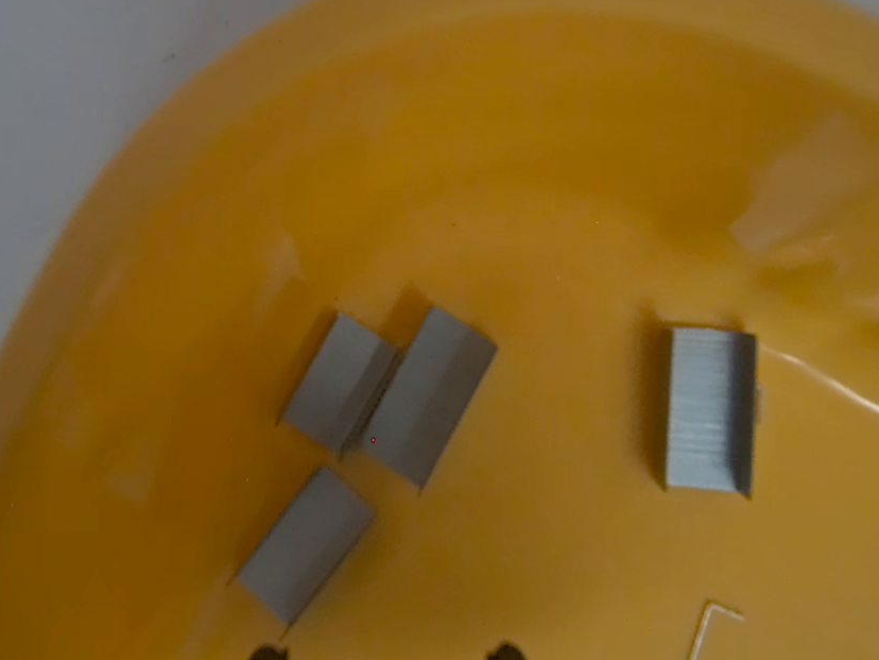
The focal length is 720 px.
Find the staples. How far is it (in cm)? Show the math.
Pixel: (307, 556)
Opposite edges: (261, 602), (351, 488)
Apparent size = √((351 - 261)² + (602 - 488)²) = 145 px
True size ≈ 2.4 cm
Distance = focal length × true size / apparent size = 720 × 2.4 / 145 = 11.9 cm
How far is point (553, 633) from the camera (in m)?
0.118
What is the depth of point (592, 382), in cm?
11.7
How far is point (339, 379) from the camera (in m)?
0.120
